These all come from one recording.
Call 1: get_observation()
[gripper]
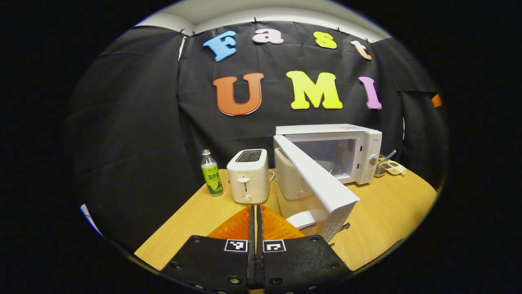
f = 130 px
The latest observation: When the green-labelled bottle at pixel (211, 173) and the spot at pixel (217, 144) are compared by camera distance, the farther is the spot at pixel (217, 144).
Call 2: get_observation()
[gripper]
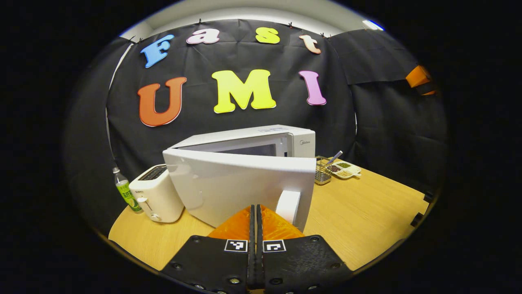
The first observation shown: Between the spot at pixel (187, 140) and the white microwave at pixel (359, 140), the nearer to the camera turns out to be the white microwave at pixel (359, 140).
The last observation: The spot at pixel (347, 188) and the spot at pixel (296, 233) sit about 437mm from each other.
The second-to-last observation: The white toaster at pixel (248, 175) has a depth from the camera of 371mm.
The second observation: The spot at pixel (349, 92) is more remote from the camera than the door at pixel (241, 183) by 615mm.
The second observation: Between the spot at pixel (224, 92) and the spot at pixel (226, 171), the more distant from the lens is the spot at pixel (224, 92).
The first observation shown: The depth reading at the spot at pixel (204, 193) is 463mm.
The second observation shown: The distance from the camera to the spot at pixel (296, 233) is 79mm.
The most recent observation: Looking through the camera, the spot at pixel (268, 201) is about 153mm away.
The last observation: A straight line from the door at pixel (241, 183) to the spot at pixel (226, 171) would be 25mm long.
